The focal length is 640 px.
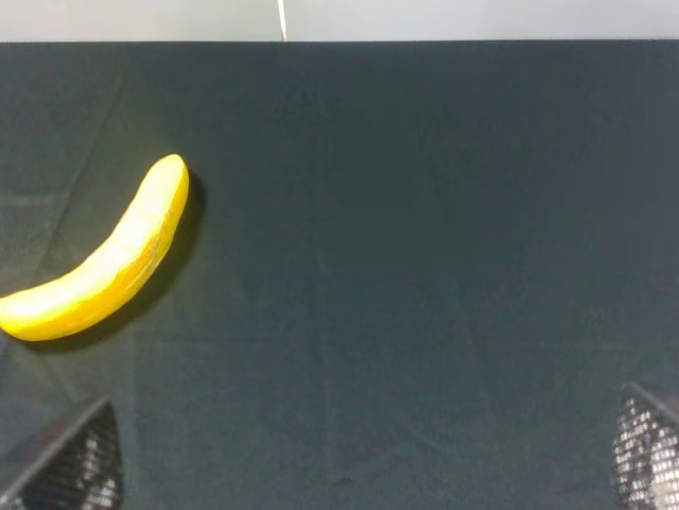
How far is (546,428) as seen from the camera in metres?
0.395

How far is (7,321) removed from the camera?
16.39 inches

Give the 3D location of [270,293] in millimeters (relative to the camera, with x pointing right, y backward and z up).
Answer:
(-51, -462, -27)

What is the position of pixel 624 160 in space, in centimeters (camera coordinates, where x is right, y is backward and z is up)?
(24.0, -55.3, 8.1)

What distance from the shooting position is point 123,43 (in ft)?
2.229

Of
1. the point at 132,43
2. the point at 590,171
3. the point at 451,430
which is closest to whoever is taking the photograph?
the point at 451,430

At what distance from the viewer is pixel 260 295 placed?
0.462 meters

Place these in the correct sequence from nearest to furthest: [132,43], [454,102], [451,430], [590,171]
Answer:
[451,430] < [590,171] < [454,102] < [132,43]

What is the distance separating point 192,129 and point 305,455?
12.90 inches

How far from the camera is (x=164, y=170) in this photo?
19.93 inches

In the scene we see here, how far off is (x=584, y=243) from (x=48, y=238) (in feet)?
1.338

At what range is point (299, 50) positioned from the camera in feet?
2.201

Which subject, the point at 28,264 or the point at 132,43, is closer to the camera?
the point at 28,264

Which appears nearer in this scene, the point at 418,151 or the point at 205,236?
the point at 205,236

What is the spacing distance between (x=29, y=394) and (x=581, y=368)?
353 mm

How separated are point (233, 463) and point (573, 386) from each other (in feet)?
0.710

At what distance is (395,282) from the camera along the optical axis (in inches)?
18.44

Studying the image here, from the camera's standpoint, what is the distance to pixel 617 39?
2.228 feet

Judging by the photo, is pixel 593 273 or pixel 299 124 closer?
pixel 593 273

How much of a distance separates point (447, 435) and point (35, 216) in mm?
357

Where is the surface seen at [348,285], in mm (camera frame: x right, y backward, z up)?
(5, -467, -21)

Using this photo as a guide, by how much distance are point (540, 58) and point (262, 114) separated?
0.942 ft

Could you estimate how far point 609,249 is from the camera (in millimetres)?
488
